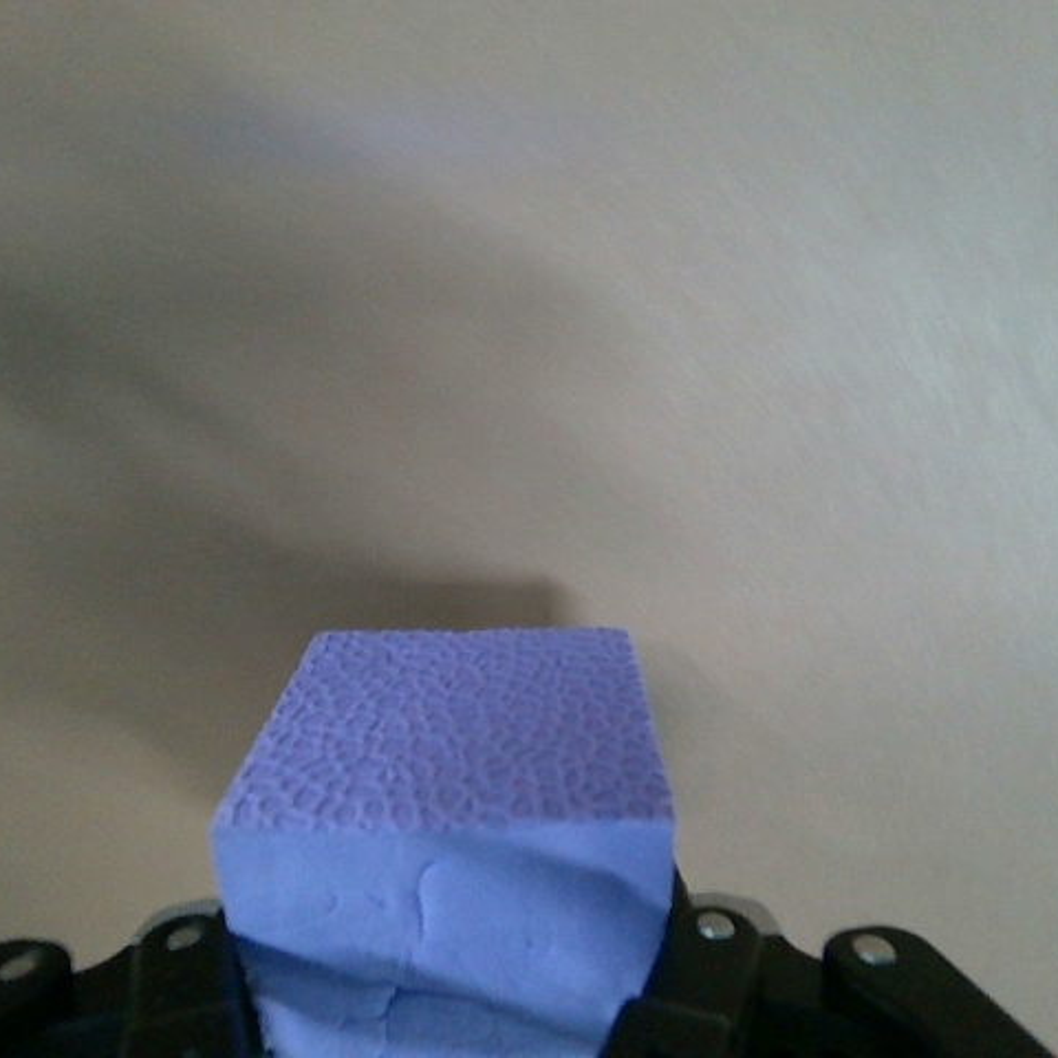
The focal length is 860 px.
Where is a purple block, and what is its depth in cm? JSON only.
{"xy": [441, 832], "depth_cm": 10.1}
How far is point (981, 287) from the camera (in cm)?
16.1
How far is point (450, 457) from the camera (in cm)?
17.6
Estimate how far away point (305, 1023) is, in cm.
11.1
